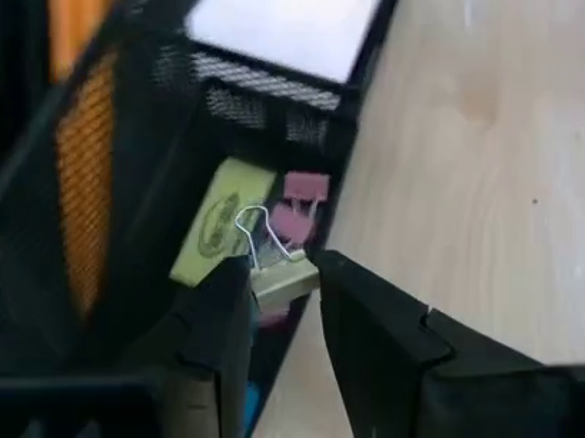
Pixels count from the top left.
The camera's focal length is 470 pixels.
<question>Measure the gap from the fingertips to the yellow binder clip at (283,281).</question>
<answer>Approx. 0.8 cm</answer>
